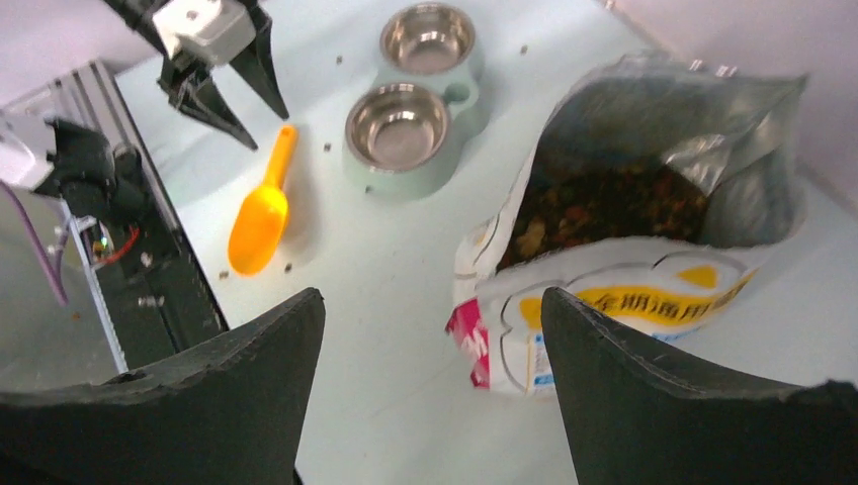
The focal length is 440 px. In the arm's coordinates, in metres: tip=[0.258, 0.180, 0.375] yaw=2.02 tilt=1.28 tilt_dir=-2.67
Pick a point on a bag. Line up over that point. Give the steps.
Bag: pixel (654, 206)
Going straight down, the gripper lands at: (460, 383)
Offset right in the image ≈ 0.187 m
Offset up in the image ≈ 0.143 m
Image right, in the arm's axes = (cos(yaw), sin(yaw)) = (cos(2.02), sin(2.02)) = (-0.434, 0.901)
Image up, in the arm's axes = (-sin(yaw), cos(yaw)) = (-0.901, -0.434)
Move = offset right * image right + offset up * image up = 0.187 * (-0.434, 0.901) + 0.143 * (-0.901, -0.434) = (-0.210, 0.106) m
Target = tip + move = (0.258, 0.180) + (-0.210, 0.106) = (0.048, 0.286) m
Distance to move = sqrt((-0.210)^2 + 0.106^2) = 0.235 m
Already lined up (within 0.02 m)? 0.235 >= 0.02, so no
